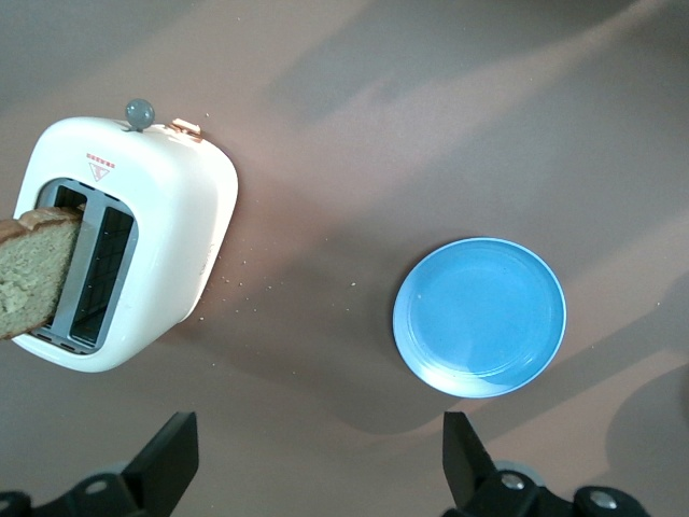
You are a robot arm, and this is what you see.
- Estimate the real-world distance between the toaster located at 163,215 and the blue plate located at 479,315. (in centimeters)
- Around 36.7 centimeters, point to point.
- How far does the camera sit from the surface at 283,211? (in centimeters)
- Roughly 49.3 centimeters.
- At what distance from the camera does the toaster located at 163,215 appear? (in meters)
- The depth is 0.338 meters.
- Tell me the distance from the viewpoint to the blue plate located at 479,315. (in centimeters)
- 50.6 centimeters, roughly.
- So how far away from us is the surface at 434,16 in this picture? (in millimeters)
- That's 438 millimeters.
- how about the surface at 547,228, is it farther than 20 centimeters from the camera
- Yes
